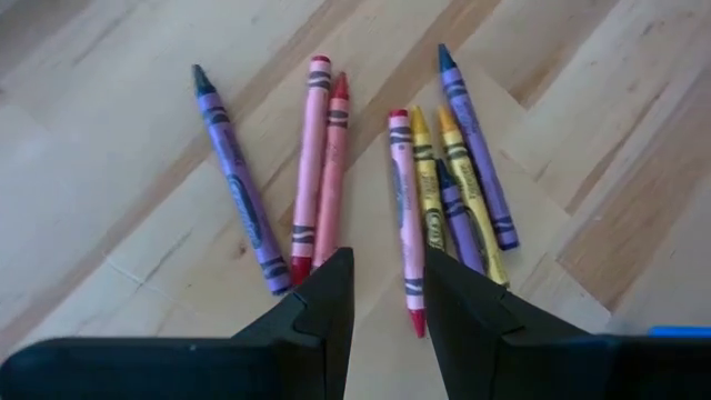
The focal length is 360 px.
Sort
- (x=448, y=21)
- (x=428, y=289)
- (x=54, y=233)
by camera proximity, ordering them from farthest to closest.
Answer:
1. (x=448, y=21)
2. (x=54, y=233)
3. (x=428, y=289)

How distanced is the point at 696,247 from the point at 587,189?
0.213 feet

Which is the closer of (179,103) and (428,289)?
(428,289)

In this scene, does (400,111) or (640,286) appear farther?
(640,286)

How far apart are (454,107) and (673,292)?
0.455 ft

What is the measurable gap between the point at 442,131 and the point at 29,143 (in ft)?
0.512

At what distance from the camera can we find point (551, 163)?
0.538ft

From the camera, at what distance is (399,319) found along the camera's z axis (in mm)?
146

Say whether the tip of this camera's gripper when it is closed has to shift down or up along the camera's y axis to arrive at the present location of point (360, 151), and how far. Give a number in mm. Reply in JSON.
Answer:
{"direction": "up", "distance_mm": 40}

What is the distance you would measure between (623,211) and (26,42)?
10.14 inches

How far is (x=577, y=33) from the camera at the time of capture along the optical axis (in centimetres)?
17.2

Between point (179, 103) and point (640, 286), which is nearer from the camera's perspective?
point (179, 103)

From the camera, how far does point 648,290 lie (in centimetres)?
16.7

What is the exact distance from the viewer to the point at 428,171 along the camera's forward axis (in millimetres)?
146

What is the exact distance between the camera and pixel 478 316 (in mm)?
67

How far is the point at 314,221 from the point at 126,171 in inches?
2.86

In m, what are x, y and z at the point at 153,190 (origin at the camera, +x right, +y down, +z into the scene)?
(-0.077, -0.005, 0.134)

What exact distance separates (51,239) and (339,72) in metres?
0.124

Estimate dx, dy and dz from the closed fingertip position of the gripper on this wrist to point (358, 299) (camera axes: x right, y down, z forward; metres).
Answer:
(-0.010, 0.019, 0.035)

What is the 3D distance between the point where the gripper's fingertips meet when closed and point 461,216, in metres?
0.051

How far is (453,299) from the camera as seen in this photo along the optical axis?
78 millimetres

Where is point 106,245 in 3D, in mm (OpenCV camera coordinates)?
(-92, 15, 130)

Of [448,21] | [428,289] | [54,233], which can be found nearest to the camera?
[428,289]

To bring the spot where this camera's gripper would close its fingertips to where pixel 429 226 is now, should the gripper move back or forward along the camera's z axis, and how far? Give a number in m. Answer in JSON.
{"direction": "forward", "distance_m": 0.035}

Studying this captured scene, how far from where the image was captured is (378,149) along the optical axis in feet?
0.493

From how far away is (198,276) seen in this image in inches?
5.30

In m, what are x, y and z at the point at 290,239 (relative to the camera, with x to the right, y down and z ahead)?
(-0.026, 0.014, 0.141)
